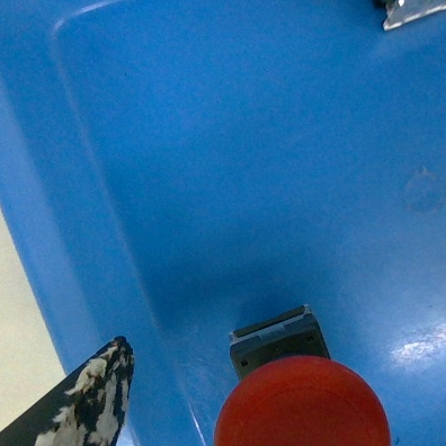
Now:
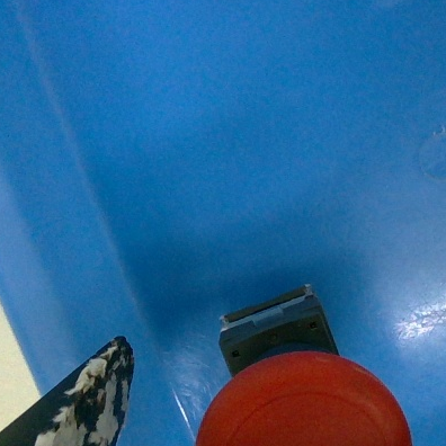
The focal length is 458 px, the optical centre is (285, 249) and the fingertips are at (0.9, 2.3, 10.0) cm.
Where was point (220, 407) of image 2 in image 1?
[233, 401]
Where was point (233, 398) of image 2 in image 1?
[244, 393]
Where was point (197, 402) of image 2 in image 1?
[208, 410]
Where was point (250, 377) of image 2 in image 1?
[258, 377]
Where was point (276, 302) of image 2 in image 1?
[279, 319]
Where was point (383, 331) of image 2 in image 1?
[373, 347]
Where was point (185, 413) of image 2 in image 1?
[196, 421]
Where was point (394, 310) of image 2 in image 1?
[383, 328]
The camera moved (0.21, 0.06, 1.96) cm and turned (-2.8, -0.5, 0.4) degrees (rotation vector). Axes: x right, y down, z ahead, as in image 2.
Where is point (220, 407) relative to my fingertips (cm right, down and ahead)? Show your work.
In image 1: (233, 401)
Lens distortion: small
Without the rotation = (233, 401) rotated by (2.8, 0.5, -0.4) degrees = (239, 377)
Disparity in y = 377 - 407 = -30 px
Pixels from centre = 377 - 249 = 128 px
Depth = (focal length × move down - pixels from centre × move ahead) / disparity = (458 × 0.06 - 128 × 1.96) / (-30) = (27.48 - 250.88) / (-30) = -223.4 / (-30) = 7.4 cm
Right of the camera = (x - centre x) × depth / focal length = (220 - 285) × 7.4 / 458 = -1.1 cm
Down from the camera = (y - centre y) × depth / focal length = (407 - 249) × 7.4 / 458 = 2.6 cm
Offset = (right, down, depth) - fingertips = (-1.1, 2.6, 7.4) - (0.9, 2.3, 10.0) = (-2.0, 0.3, -2.6) cm
Would the fingertips close on that exact spot? maybe
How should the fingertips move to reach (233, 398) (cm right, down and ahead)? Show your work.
In image 1: (244, 393)
Lens distortion: small
Without the rotation = (244, 393) rotated by (2.8, 0.5, -0.4) degrees = (249, 369)
Disparity in y = 369 - 398 = -29 px
Pixels from centre = 369 - 249 = 120 px
Depth = (focal length × move down - pixels from centre × move ahead) / disparity = (458 × 0.06 - 120 × 1.96) / (-29) = (27.48 - 235.2) / (-29) = -207.72 / (-29) = 7.2 cm
Right of the camera = (x - centre x) × depth / focal length = (233 - 285) × 7.2 / 458 = -0.8 cm
Down from the camera = (y - centre y) × depth / focal length = (398 - 249) × 7.2 / 458 = 2.3 cm
Offset = (right, down, depth) - fingertips = (-0.8, 2.3, 7.2) - (0.9, 2.3, 10.0) = (-1.7, 0.0, -2.8) cm
Would the fingertips close on that exact spot? maybe
